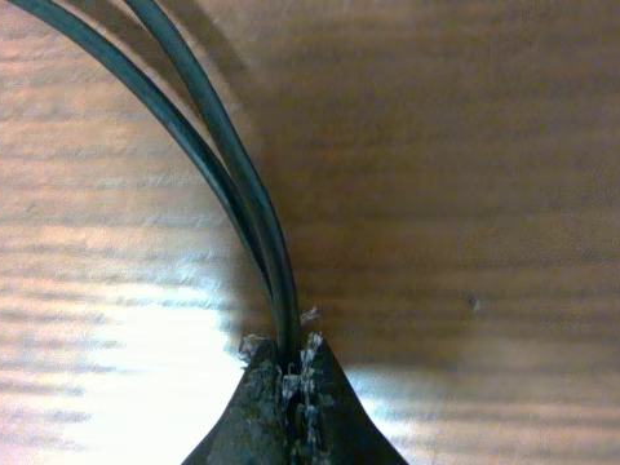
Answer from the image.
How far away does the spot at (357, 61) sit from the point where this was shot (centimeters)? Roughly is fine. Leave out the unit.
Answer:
9
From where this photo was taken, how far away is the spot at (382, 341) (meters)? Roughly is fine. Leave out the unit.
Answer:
0.10
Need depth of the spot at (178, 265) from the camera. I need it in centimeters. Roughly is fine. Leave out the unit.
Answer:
10
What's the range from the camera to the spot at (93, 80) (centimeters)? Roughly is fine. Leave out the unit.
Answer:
9
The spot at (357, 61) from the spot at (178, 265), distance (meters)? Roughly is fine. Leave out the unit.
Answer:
0.06
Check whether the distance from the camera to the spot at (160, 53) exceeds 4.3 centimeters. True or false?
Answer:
True
